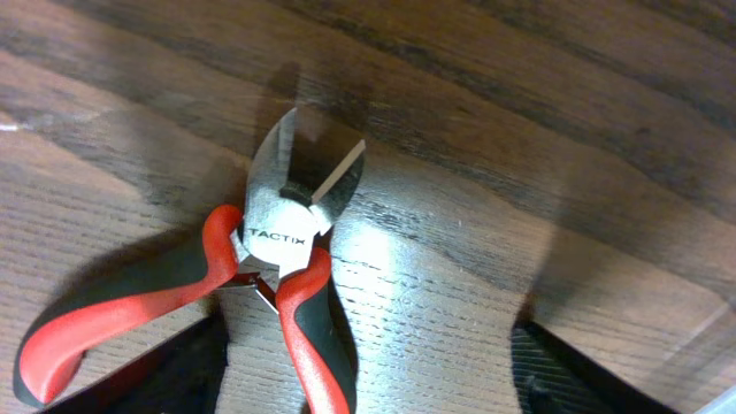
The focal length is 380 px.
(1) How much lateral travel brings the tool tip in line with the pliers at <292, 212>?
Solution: Left: 12 millimeters.
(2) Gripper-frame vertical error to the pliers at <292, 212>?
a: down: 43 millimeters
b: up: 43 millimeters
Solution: b
